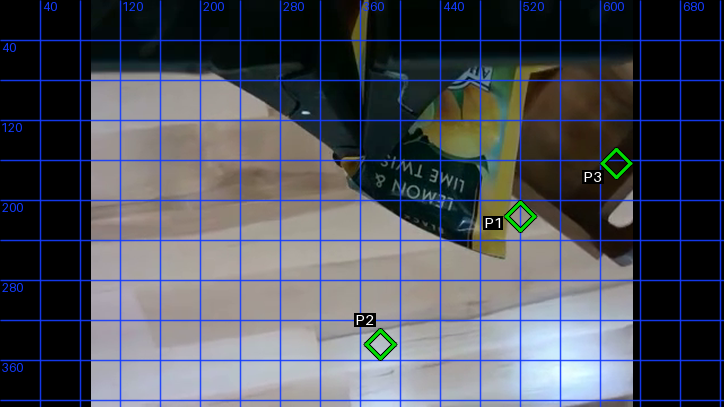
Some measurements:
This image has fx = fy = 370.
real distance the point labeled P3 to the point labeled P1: 6.0cm
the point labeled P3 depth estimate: 19.0cm
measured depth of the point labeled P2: 24.7cm
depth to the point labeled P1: 21.9cm
